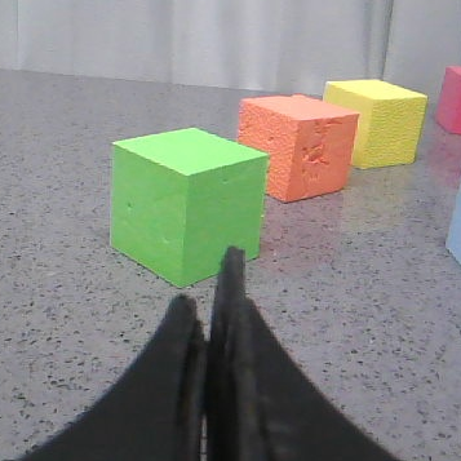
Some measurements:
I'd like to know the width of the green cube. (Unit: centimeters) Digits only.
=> 8.3
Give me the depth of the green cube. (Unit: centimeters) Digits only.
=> 30.4
